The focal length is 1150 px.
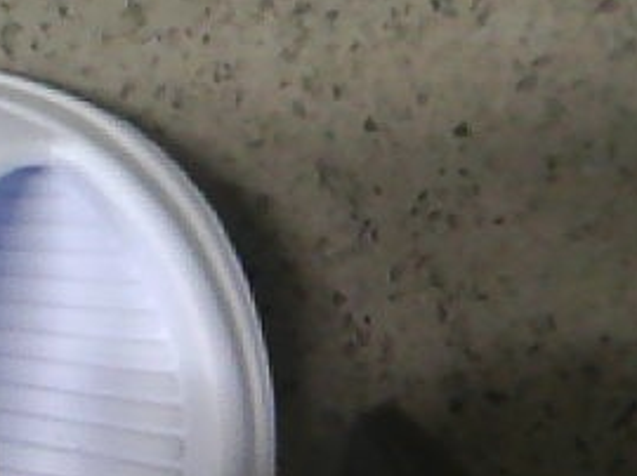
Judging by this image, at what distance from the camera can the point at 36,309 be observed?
173 mm

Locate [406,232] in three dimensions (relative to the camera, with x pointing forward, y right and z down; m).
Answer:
(0.182, 0.014, -0.001)

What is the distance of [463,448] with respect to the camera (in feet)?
0.571

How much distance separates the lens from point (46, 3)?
0.203m

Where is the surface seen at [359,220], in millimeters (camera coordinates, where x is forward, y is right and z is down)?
(184, 6, -3)

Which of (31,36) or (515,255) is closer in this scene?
(515,255)

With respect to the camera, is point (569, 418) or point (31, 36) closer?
point (569, 418)

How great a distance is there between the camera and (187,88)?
194mm

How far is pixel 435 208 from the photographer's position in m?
0.182

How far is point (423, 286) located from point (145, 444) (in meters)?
0.049

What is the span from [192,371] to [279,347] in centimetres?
2.6

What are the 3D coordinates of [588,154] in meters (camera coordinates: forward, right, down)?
(0.179, 0.040, -0.013)

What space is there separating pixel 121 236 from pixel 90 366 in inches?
0.78

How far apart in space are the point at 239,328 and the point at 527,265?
4.6cm

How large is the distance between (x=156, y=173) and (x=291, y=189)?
0.026m

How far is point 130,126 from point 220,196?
20 mm

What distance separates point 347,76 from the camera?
0.621 feet

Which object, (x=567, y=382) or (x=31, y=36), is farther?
(x=31, y=36)

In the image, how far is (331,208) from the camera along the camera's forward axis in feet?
0.608

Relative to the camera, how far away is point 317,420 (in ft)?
0.587

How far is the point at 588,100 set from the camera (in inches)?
7.13
